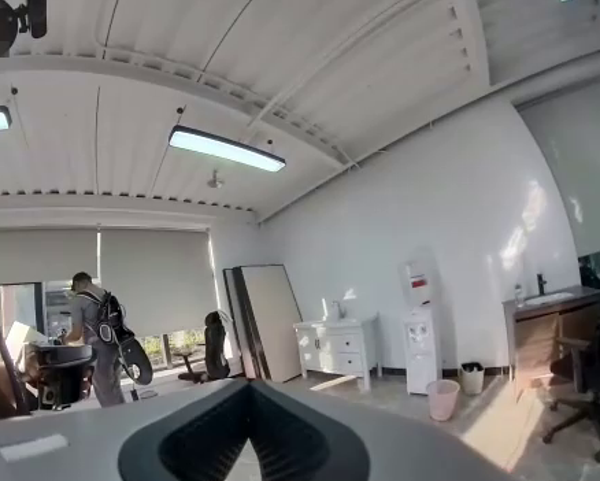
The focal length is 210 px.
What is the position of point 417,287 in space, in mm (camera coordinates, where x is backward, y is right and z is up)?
(-1965, 1183, -422)

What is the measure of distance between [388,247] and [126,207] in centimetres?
356.2

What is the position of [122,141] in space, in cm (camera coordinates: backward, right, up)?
(-156.0, -170.0, 110.2)

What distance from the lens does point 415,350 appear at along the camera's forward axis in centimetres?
180.7

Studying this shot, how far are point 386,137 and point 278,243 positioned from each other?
2.425 meters

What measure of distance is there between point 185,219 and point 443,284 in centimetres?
363.8

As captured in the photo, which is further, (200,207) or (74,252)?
(200,207)

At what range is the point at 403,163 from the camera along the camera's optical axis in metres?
2.535

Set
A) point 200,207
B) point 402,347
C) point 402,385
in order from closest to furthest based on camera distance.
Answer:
point 402,385
point 402,347
point 200,207

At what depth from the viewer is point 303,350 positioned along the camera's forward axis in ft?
8.803

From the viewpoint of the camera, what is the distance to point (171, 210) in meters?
2.807

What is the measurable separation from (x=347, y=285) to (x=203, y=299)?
2249mm

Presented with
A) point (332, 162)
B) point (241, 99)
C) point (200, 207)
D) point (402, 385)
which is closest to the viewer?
point (241, 99)

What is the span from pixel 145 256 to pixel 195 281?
0.873 metres

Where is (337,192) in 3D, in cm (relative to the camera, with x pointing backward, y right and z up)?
(-314.9, 56.6, 71.5)

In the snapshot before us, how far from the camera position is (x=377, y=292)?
2.624 m

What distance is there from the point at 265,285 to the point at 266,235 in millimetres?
1258

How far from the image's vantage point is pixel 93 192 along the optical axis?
1942mm

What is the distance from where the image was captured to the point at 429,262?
2258 mm

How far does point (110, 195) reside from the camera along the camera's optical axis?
214.4cm

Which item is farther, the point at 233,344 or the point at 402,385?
the point at 233,344

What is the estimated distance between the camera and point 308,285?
3360mm

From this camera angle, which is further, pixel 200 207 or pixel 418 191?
pixel 200 207
